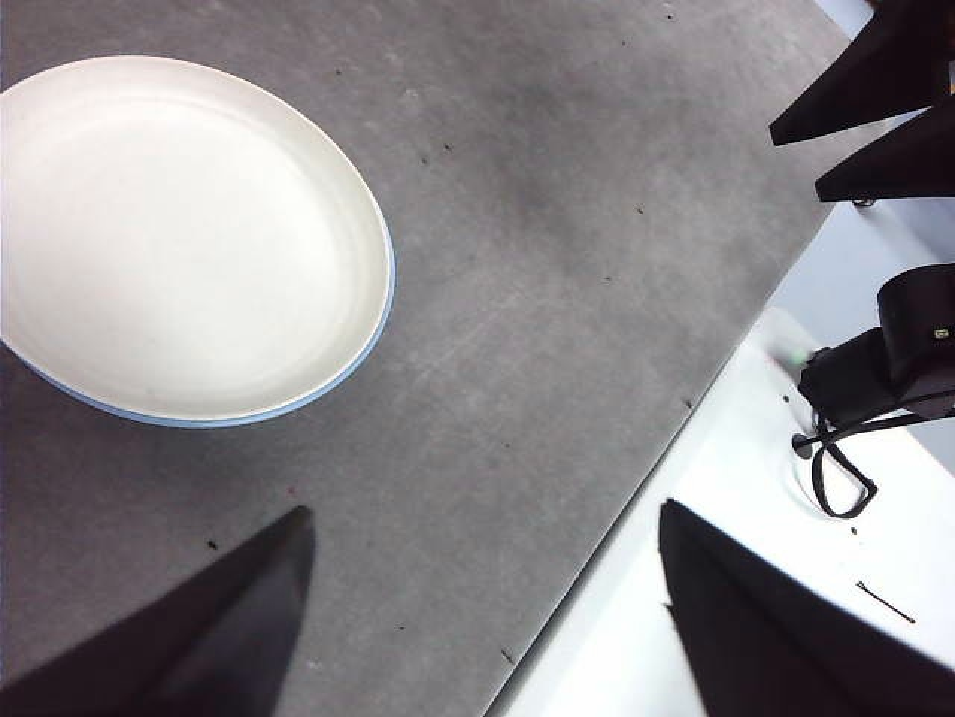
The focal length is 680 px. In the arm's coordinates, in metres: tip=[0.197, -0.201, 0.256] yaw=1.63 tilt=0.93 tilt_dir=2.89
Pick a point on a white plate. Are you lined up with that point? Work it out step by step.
White plate: pixel (172, 241)
Spot straight below the gripper: (304, 657)
Error right in the picture ≈ -0.094 m
Error up in the picture ≈ 0.191 m
Picture right, in the arm's axes = (cos(yaw), sin(yaw)) = (cos(1.63), sin(1.63)) = (-0.059, 0.998)
Picture up, in the arm's axes = (-sin(yaw), cos(yaw)) = (-0.998, -0.059)
Move = error right × picture right + error up × picture up = -0.094 × (-0.059, 0.998) + 0.191 × (-0.998, -0.059) = (-0.185, -0.105) m
Goal = tip + move = (0.197, -0.201) + (-0.185, -0.105) = (0.012, -0.306) m
Length of the move = √((-0.185)² + (-0.105)²) = 0.213 m
Lined up (within 0.02 m)? 0.213 ≥ 0.02, so no
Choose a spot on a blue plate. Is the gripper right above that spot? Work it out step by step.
Blue plate: pixel (226, 420)
Spot straight below the gripper: (304, 657)
Error right in the picture ≈ -0.052 m
Error up in the picture ≈ 0.092 m
Picture right, in the arm's axes = (cos(yaw), sin(yaw)) = (cos(1.63), sin(1.63)) = (-0.059, 0.998)
Picture up, in the arm's axes = (-sin(yaw), cos(yaw)) = (-0.998, -0.059)
Move = error right × picture right + error up × picture up = -0.052 × (-0.059, 0.998) + 0.092 × (-0.998, -0.059) = (-0.089, -0.057) m
Goal = tip + move = (0.197, -0.201) + (-0.089, -0.057) = (0.108, -0.258) m
Length of the move = √((-0.089)² + (-0.057)²) = 0.106 m
Lined up (within 0.02 m)? 0.106 ≥ 0.02, so no
